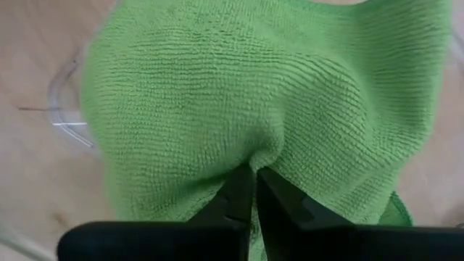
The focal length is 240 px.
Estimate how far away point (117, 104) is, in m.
0.092
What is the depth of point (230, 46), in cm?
9.1
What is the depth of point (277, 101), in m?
0.091
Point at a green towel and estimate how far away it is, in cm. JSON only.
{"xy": [239, 80], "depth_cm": 8.9}
